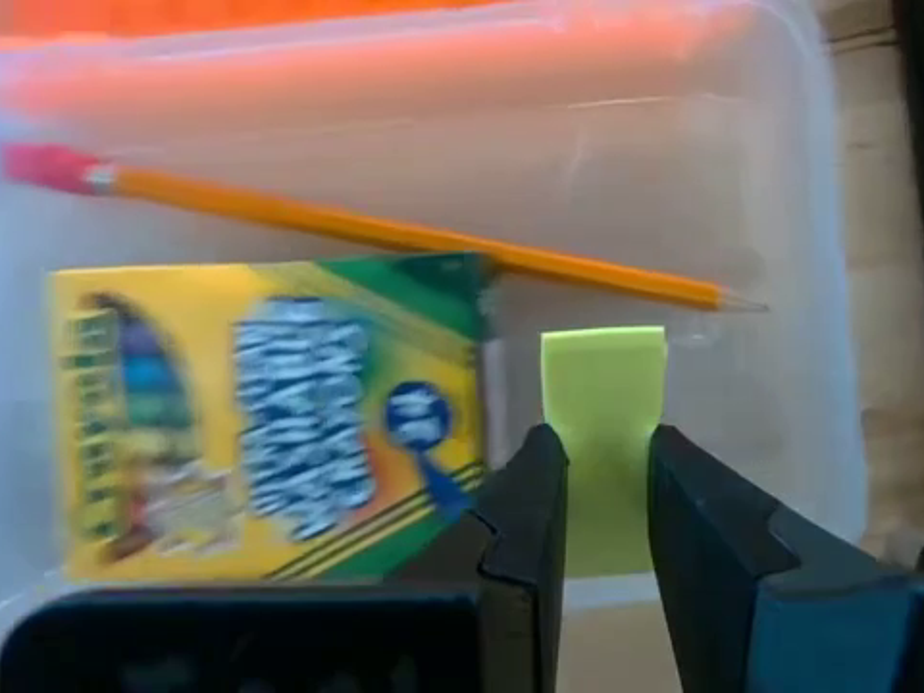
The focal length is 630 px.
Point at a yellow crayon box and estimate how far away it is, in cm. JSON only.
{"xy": [270, 391], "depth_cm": 14.0}
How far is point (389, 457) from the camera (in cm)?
14.1
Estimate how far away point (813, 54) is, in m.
0.181
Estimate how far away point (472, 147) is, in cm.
17.7
